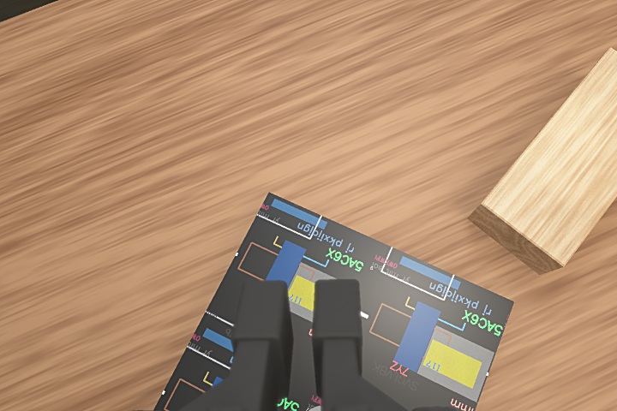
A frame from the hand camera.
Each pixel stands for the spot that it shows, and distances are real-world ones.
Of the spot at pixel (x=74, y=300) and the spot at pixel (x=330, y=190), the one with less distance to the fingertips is the spot at pixel (x=330, y=190).
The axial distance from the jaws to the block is 0.142 m.
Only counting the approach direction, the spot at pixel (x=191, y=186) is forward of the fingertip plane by 0.169 m.
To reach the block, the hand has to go right.
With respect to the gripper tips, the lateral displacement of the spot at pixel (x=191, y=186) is 0.085 m left.
